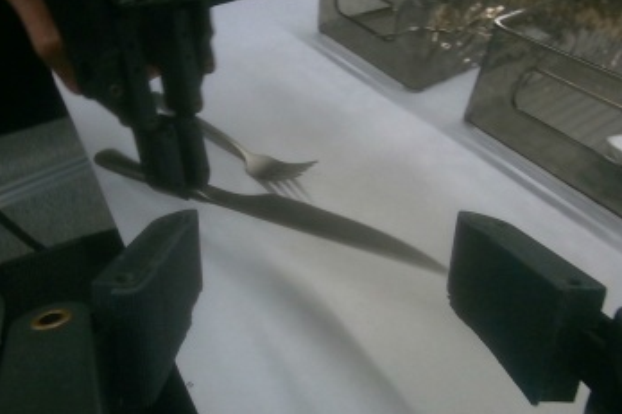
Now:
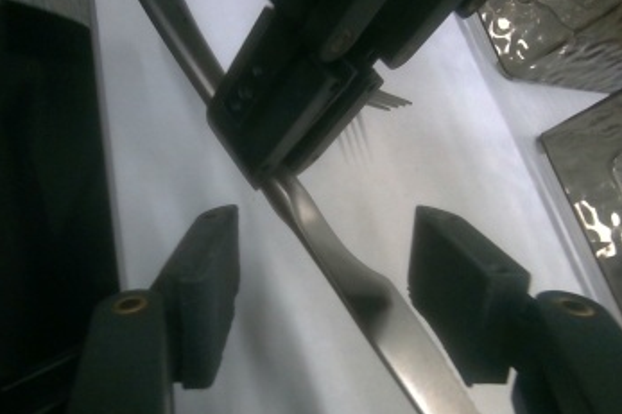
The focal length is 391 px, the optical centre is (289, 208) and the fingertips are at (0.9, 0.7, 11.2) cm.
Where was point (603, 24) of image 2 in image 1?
[453, 15]
